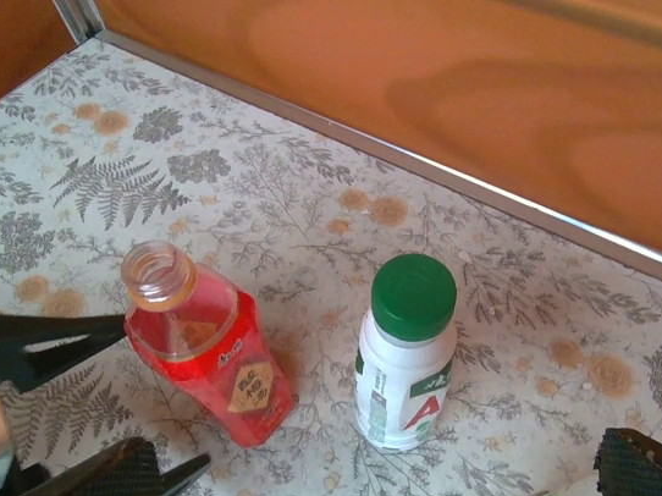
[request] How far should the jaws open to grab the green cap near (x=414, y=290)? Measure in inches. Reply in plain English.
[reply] Close to 1.5 inches.
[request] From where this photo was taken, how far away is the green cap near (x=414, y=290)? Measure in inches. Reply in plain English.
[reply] It's about 8.6 inches away.
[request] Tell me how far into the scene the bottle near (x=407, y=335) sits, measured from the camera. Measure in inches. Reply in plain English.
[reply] It's roughly 8.7 inches from the lens.
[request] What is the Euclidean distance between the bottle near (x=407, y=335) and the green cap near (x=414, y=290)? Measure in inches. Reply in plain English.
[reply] They're about 0.8 inches apart.
